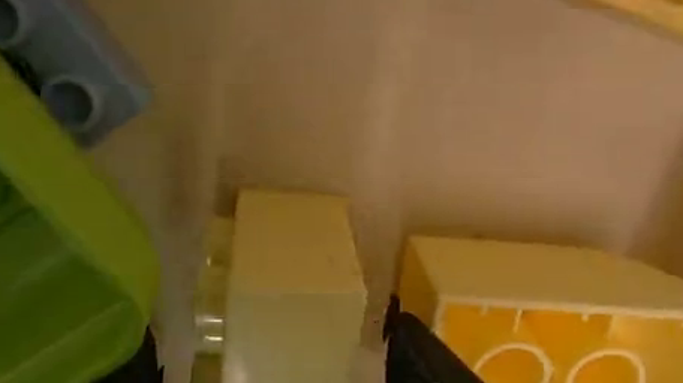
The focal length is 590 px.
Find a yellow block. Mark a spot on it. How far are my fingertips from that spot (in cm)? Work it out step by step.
Where the fingertips would meet: pixel (272, 349), depth ≈ 9.5 cm
Yellow block: pixel (294, 371), depth ≈ 8.4 cm
Forward = object depth - fingertip depth = 8.4 - 9.5 = -1.1 cm
Right of the fingertips ≈ 0.3 cm
Down from the fingertips ≈ 0.0 cm
Distance = √(forward² + right² + down²) = √((-1.1)² + 0.3² + 0.0²) = 1.1 cm
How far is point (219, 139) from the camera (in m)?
0.11
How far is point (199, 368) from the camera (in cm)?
8.9
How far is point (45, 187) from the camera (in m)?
0.06
